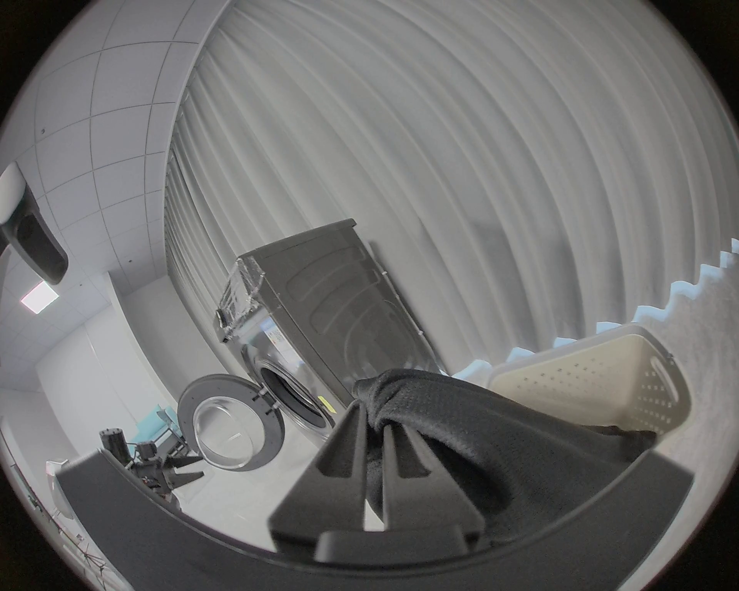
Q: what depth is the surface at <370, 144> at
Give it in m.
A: Around 0.580 m.
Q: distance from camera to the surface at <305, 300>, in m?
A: That's 0.406 m.
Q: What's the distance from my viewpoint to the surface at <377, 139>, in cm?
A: It's roughly 57.7 cm from the lens.
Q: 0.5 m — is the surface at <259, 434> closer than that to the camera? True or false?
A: False.
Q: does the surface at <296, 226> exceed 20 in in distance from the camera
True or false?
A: True.
